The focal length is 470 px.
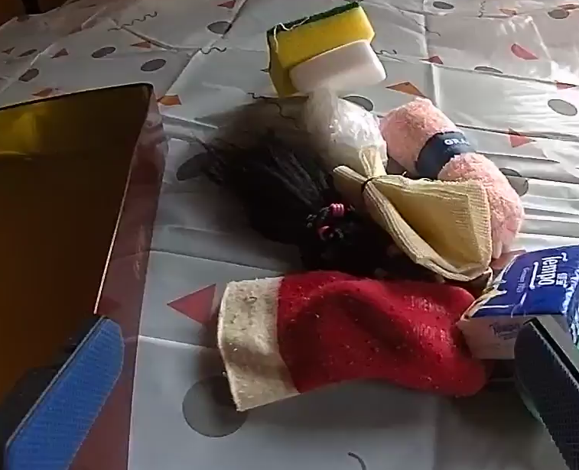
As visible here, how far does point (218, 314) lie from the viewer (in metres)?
0.241

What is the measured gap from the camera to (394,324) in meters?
0.190

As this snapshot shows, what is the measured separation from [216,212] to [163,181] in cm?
5.5

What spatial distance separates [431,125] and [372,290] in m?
0.144

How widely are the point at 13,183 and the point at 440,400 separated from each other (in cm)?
33.6

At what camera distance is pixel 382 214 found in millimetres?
221

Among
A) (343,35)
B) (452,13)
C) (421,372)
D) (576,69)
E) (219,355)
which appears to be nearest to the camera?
(421,372)

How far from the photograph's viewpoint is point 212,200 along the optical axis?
30.2 cm

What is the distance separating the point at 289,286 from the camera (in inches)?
8.96

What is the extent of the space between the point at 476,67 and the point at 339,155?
0.839 ft

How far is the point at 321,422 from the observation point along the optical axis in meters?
0.200

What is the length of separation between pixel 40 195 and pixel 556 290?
1.103 feet

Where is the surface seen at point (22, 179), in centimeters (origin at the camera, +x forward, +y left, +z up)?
(33.2, 21.5, 3.9)

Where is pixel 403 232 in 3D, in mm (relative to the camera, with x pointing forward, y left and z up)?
(208, -51, 1)

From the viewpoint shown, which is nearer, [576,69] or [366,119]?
[366,119]

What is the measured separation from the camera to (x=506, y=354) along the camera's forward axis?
0.189 metres

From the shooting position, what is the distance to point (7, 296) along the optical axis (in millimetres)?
253

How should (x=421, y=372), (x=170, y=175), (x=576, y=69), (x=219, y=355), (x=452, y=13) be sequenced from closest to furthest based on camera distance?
(x=421, y=372), (x=219, y=355), (x=170, y=175), (x=576, y=69), (x=452, y=13)

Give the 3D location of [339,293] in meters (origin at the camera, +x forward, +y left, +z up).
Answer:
(0.198, -0.021, -0.025)

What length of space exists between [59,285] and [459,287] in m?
0.224

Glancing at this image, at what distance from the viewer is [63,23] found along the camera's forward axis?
2.034 feet

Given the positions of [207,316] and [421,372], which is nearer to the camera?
[421,372]

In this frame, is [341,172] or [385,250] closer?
[385,250]
